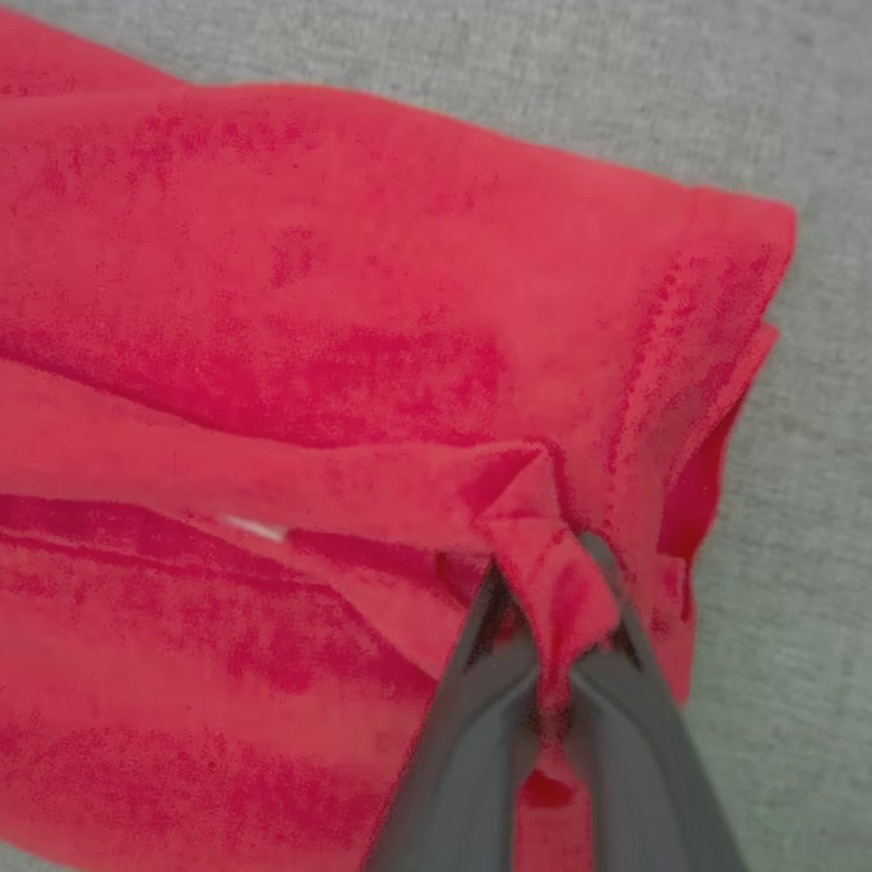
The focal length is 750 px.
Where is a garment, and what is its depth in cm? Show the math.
Location: (101, 363)
Endpoints: (1, 837), (193, 87)
Size in pixels = √((193 - 1)² + (837 - 87)²) = 774 px
Actual size ≈ 13.4 cm
Depth = focal length × actual size / size in pixels = 750 × 13.4 / 774 = 13.0 cm
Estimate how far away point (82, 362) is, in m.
0.122
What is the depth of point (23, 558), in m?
0.125
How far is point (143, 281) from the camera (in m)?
0.121
